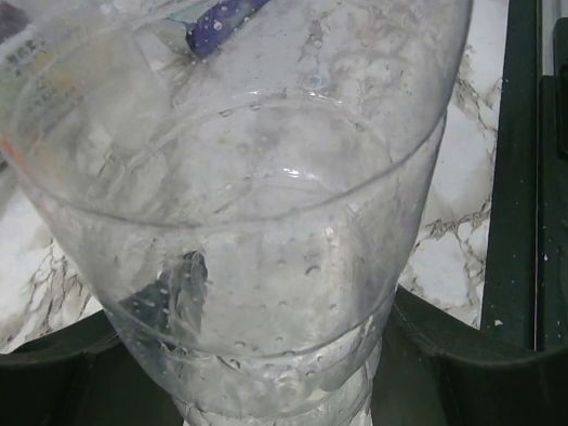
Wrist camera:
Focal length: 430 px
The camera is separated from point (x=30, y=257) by 0.35 m.
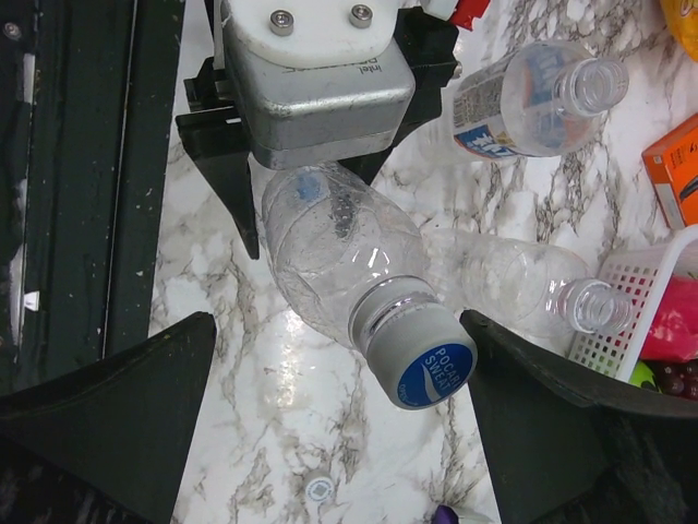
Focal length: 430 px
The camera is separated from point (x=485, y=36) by 0.41 m.
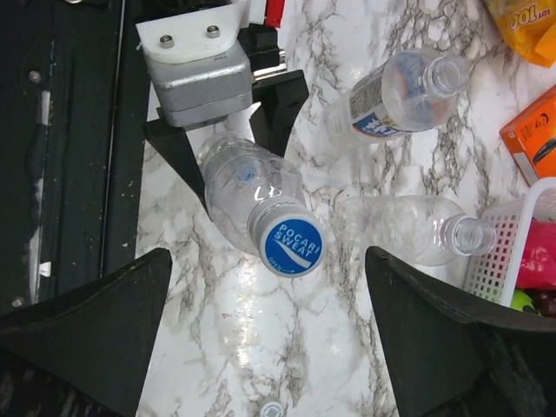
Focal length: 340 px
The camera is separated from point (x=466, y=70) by 0.26 m.
